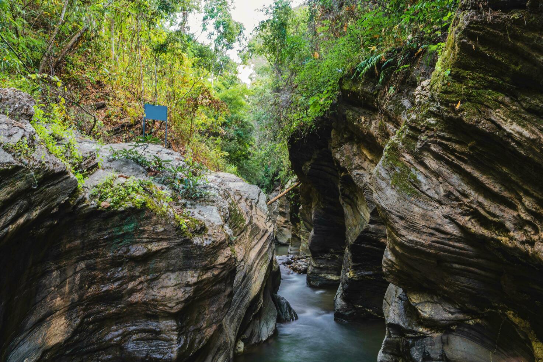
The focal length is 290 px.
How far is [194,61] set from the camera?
43.8 ft

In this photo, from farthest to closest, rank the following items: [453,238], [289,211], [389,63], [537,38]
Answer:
1. [289,211]
2. [389,63]
3. [453,238]
4. [537,38]

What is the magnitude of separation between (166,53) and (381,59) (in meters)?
7.02

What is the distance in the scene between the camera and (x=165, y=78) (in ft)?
33.8

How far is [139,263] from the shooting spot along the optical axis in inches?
166

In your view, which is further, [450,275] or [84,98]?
[84,98]

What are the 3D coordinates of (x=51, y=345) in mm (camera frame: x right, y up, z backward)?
(-2606, -1942, -3461)

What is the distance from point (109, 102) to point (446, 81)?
8.40 metres

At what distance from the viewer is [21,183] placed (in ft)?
9.51

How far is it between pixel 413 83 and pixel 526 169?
10.8 feet

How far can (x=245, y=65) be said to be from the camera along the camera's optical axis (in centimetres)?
2250

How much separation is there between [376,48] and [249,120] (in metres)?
15.2

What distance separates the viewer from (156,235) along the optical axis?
4312 millimetres

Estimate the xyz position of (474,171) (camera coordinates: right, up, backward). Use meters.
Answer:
(2.59, 0.12, -3.73)

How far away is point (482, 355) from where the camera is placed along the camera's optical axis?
4.14 metres

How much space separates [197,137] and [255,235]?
6.70 metres

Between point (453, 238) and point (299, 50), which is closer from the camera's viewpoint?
point (453, 238)

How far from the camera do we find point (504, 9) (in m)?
3.20

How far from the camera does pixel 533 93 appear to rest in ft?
10.5

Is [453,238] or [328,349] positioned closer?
[453,238]

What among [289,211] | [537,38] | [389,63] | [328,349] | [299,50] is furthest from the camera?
[289,211]

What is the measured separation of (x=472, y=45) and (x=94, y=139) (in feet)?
24.4

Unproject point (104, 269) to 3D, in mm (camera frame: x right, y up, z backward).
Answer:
(-2266, -1205, -3980)
